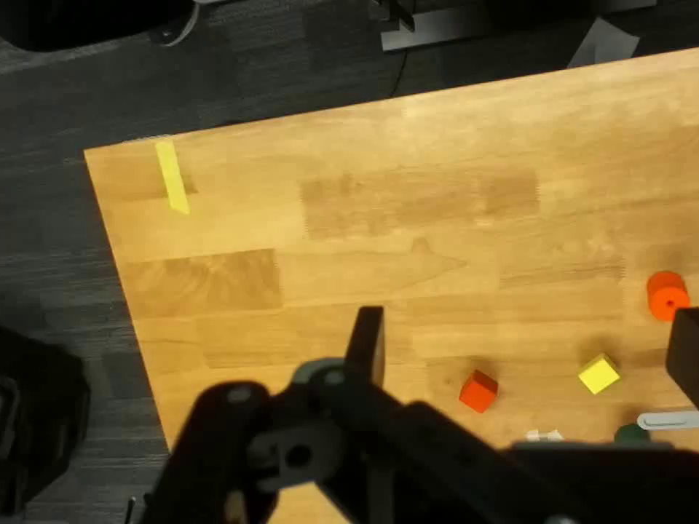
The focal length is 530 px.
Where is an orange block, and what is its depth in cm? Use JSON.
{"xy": [479, 391], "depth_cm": 60.4}
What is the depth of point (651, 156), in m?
0.536
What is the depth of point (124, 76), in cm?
143.9
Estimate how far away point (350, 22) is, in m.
1.277
